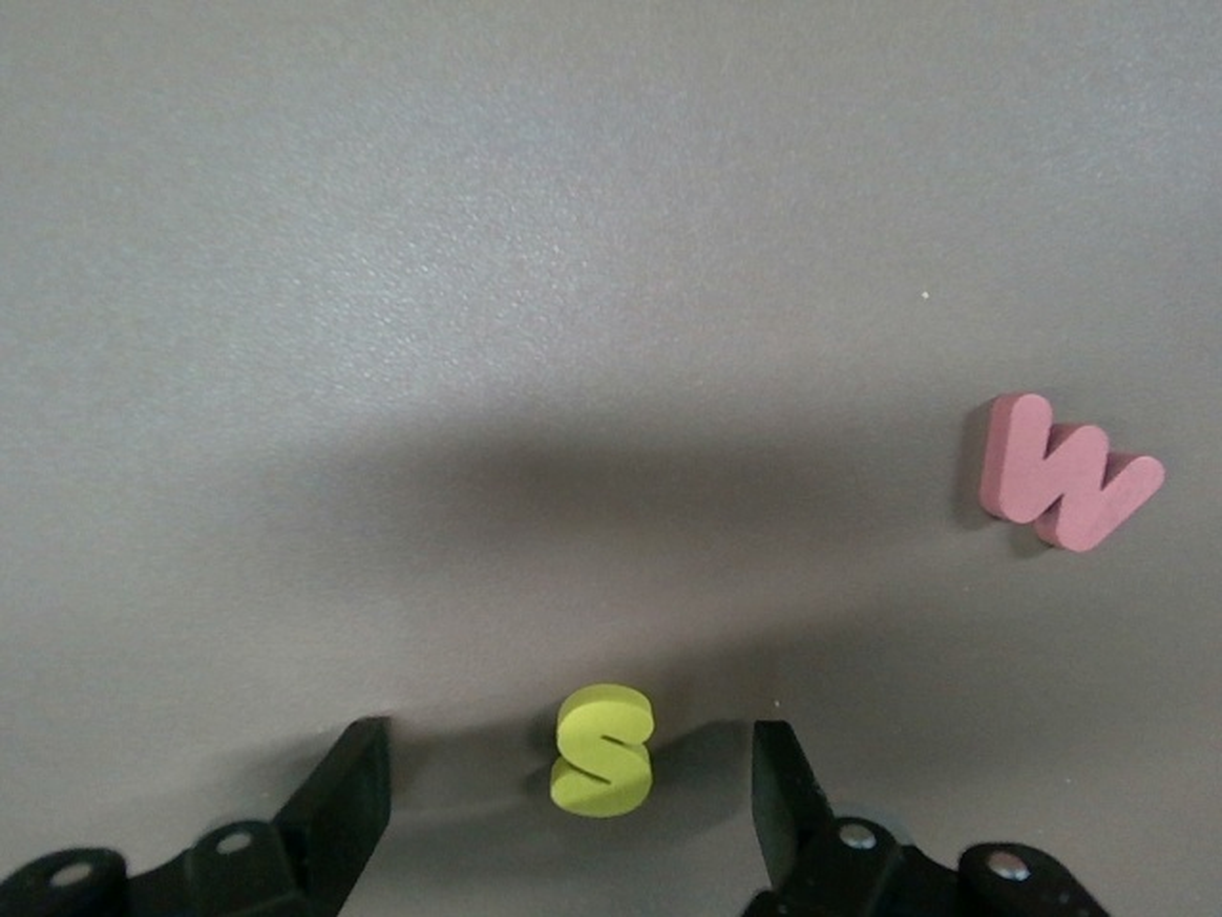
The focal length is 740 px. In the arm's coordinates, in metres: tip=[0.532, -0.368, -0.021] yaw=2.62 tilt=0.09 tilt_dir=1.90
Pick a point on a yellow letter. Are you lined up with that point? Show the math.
Yellow letter: pixel (604, 725)
Where the gripper would land: (570, 746)
Offset right in the image ≈ 0.006 m
Offset up in the image ≈ 0.013 m
Image right, in the arm's axes = (cos(yaw), sin(yaw)) = (cos(2.62), sin(2.62)) = (-0.867, 0.498)
Image up, in the arm's axes = (-sin(yaw), cos(yaw)) = (-0.498, -0.867)
Move = offset right × image right + offset up × image up = 0.006 × (-0.867, 0.498) + 0.013 × (-0.498, -0.867) = (-0.012, -0.008) m
Goal = tip + move = (0.532, -0.368) + (-0.012, -0.008) = (0.520, -0.376) m
Length of the move = √((-0.012)² + (-0.008)²) = 0.014 m
Lined up (within 0.02 m)? 0.014 < 0.02, so yes
